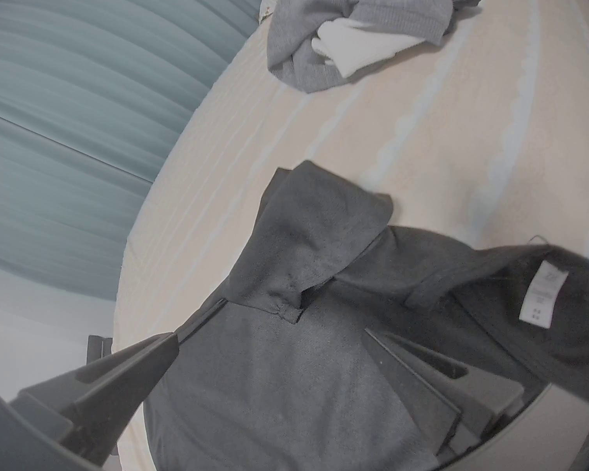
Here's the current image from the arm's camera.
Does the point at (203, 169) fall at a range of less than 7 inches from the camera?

No.

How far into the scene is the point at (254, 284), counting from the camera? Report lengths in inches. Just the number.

6.1

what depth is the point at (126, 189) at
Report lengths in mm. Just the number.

1150

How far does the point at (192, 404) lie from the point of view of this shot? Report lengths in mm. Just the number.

183

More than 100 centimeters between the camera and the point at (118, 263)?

Yes.

